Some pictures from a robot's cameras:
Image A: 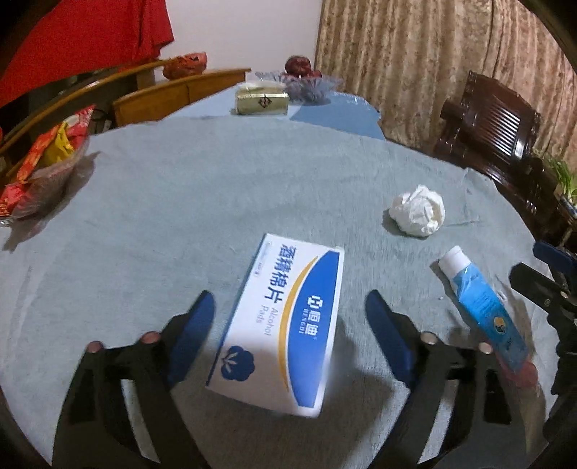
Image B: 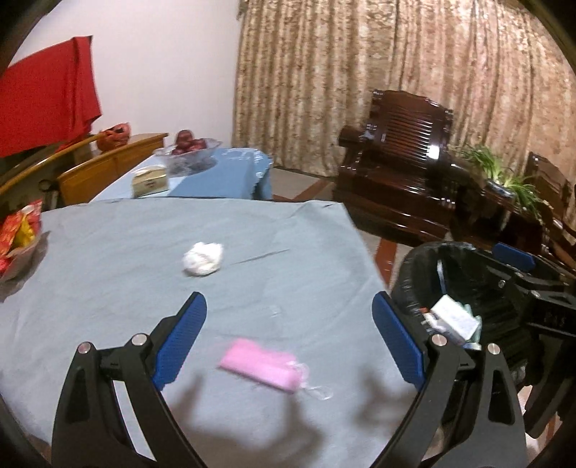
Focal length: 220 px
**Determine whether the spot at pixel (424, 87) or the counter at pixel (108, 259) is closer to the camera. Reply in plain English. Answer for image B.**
I'd say the counter at pixel (108, 259).

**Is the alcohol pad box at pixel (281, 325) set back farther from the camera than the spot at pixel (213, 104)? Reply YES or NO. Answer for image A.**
NO.

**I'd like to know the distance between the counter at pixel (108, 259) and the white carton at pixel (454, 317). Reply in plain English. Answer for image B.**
Straight line: 66.3 cm.

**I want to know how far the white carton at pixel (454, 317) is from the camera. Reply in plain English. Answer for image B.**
Roughly 30.3 cm.

